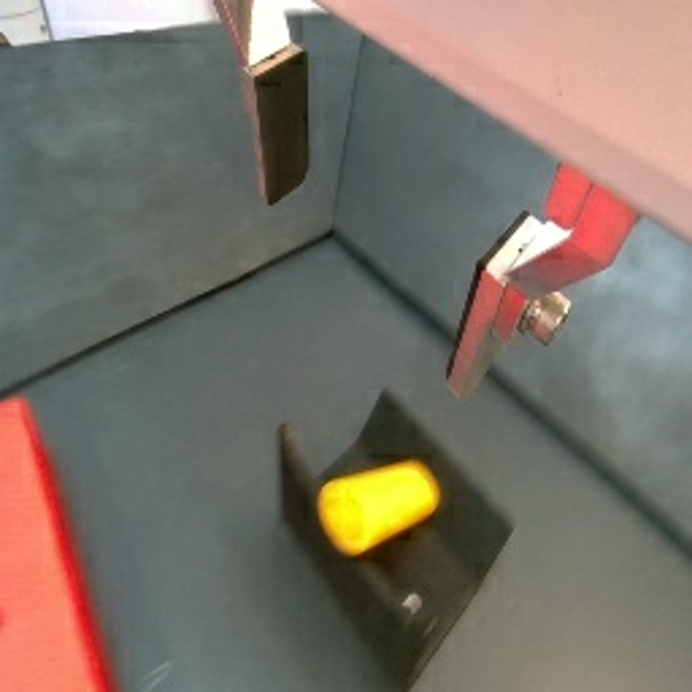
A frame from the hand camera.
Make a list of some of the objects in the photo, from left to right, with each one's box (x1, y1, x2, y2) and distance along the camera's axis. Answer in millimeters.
1. black metal bracket: [278, 392, 511, 689]; 273 mm
2. yellow cylinder: [316, 460, 441, 557]; 223 mm

